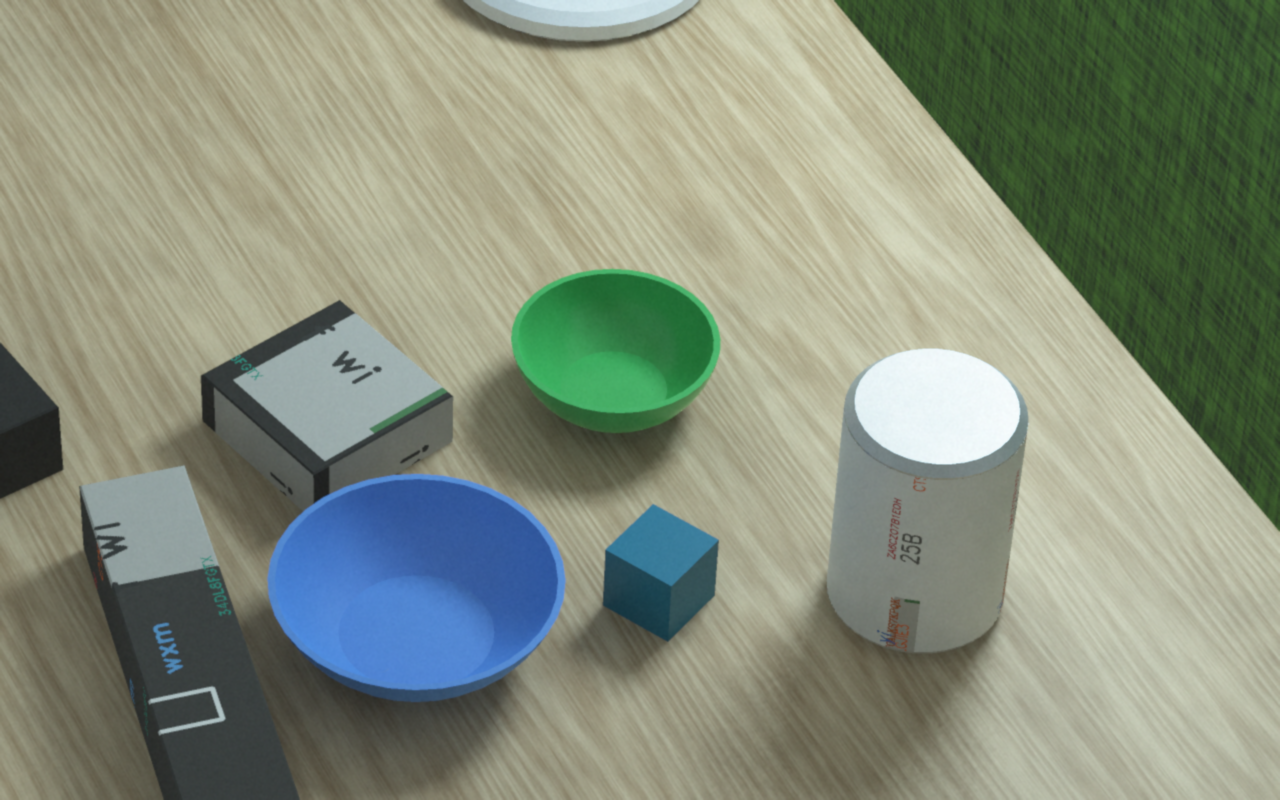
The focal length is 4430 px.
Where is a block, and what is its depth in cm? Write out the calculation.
Position in the image: (660, 572)
Opposite edges: (632, 621), (687, 523)
Apparent size = sqrt((687 - 632)^2 + (621 - 523)^2) = 112 px
Actual size: about 4.6 cm
Depth = focal length * actual size / apparent size = 4430 * 4.6 / 112 = 181.9 cm
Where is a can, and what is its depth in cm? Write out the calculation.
Position in the image: (926, 500)
Opposite edges: (904, 651), (944, 350)
Apparent size = sqrt((944 - 904)^2 + (651 - 350)^2) = 304 px
Actual size: about 12.6 cm
Depth = focal length * actual size / apparent size = 4430 * 12.6 / 304 = 183.6 cm
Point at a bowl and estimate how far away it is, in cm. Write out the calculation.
Position in the image: (615, 348)
Opposite edges: (513, 351), (719, 351)
Apparent size = 719 - 513 = 206 px
Actual size: about 8.9 cm
Depth = focal length * actual size / apparent size = 4430 * 8.9 / 206 = 191.4 cm
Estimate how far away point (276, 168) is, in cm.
202.5
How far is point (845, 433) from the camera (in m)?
1.772
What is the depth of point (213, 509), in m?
1.868
